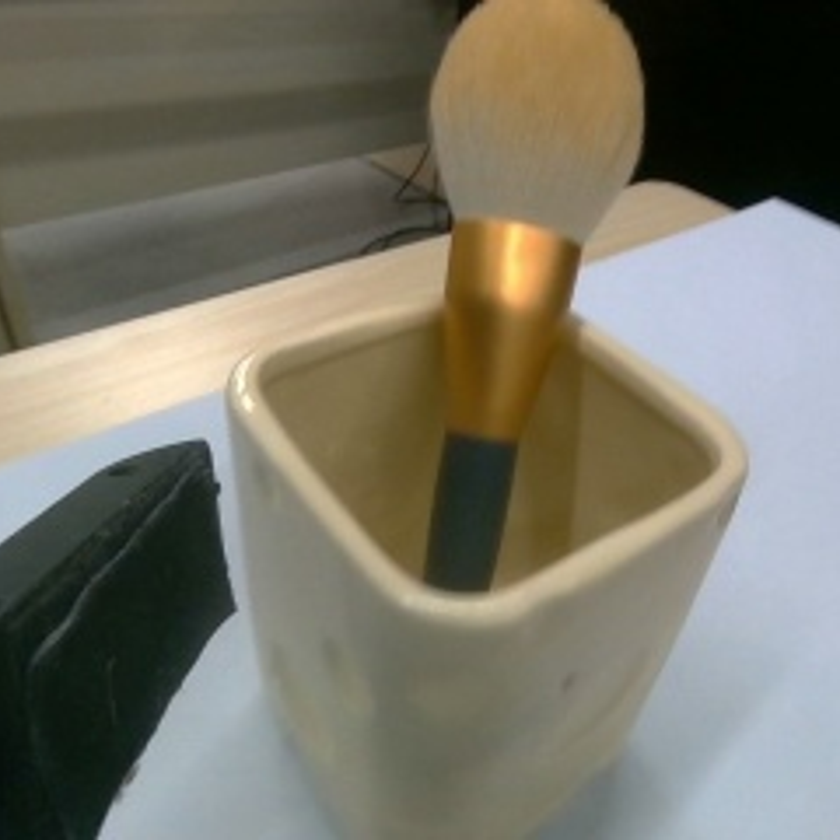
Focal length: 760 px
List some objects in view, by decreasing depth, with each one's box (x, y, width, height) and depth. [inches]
- makeup brush: [424, 0, 220, 592]; 5.9 in
- cream ceramic cup: [228, 301, 518, 539]; 4.8 in

